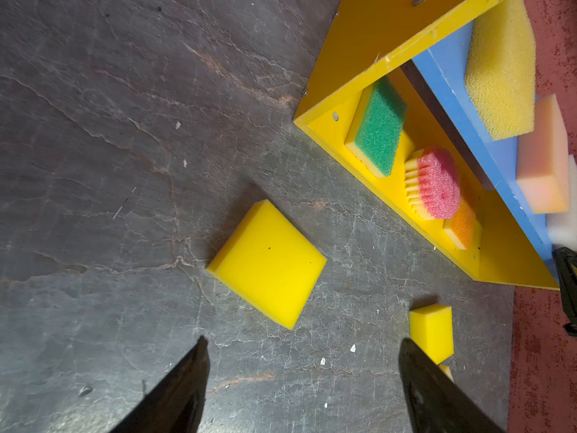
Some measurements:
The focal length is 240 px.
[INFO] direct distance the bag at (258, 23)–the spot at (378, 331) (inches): no bag in this image
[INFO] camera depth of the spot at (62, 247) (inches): 6.4
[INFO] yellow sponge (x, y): (267, 262)
